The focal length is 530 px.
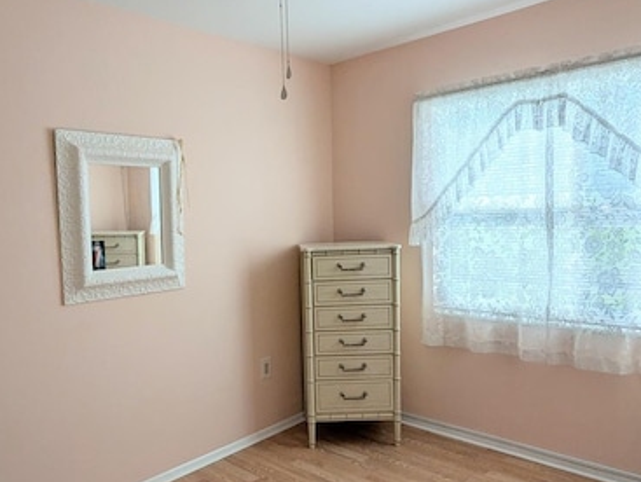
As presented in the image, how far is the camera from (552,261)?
2660mm

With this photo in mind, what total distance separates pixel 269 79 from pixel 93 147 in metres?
1.24

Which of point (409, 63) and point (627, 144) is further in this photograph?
point (409, 63)

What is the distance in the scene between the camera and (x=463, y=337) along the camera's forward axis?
2993 mm

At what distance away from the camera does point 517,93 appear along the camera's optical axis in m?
2.75

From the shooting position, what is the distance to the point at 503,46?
9.19ft

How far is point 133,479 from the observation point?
94.0 inches

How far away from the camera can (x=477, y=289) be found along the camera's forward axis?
291 centimetres

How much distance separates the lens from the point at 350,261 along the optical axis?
2.92 metres

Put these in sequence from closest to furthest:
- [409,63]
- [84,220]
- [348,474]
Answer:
1. [84,220]
2. [348,474]
3. [409,63]

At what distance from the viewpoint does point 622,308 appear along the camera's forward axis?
249 centimetres

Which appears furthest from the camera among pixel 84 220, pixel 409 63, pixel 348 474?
pixel 409 63

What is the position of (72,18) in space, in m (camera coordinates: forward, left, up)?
(2.17, 1.06, 0.95)

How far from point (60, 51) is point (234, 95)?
0.98 meters

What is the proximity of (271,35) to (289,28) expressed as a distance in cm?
13

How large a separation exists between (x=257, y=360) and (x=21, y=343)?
54.2 inches

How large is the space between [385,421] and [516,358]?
0.91 m

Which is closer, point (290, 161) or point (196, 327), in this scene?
point (196, 327)

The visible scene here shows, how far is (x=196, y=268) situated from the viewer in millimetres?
2681

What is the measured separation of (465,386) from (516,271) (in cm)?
74

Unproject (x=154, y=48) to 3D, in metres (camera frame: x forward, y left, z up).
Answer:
(2.48, 0.80, 0.92)

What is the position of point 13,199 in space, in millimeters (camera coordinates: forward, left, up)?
(1972, 1221, 164)
